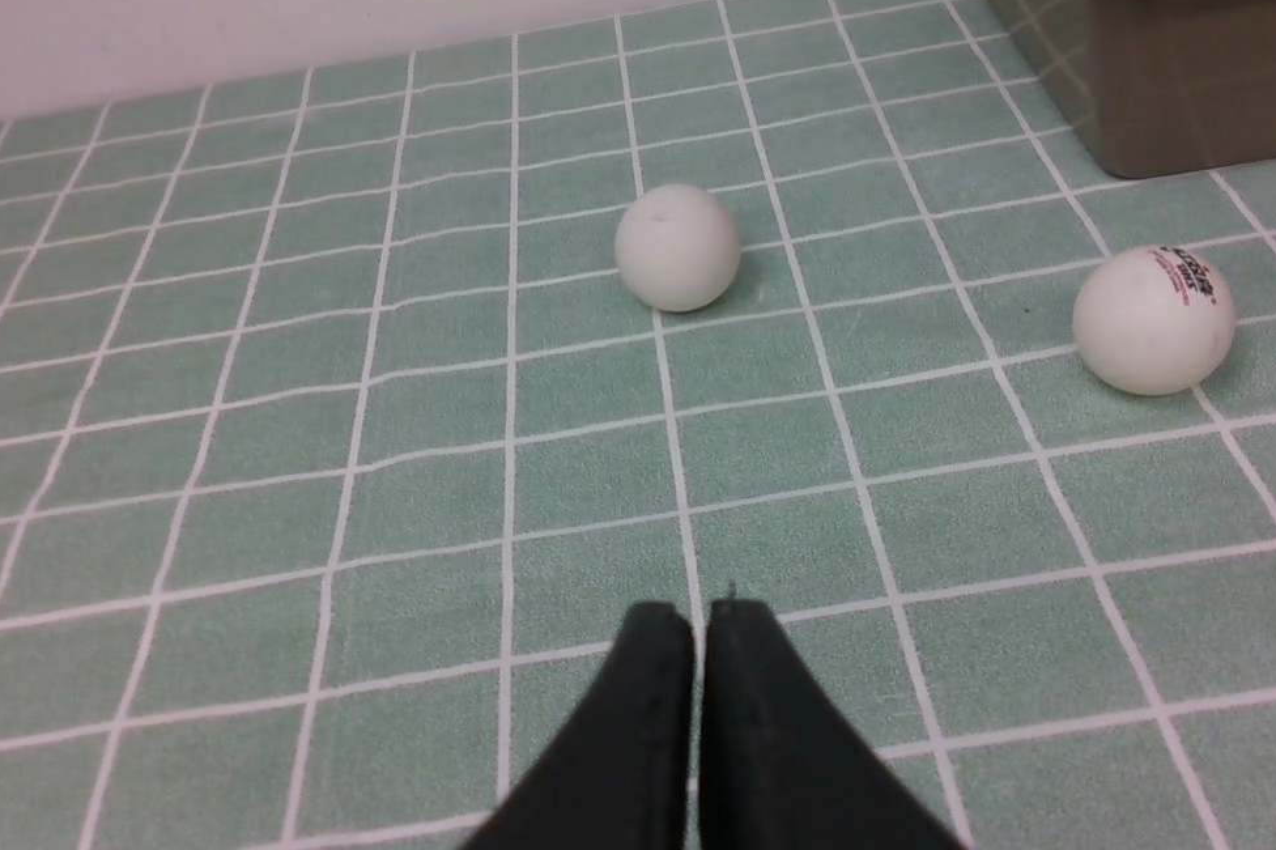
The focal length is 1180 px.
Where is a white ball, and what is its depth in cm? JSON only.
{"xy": [1156, 302], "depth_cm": 30.7}
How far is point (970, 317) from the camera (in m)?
0.361
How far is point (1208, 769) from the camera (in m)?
0.246
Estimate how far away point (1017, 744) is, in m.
0.253
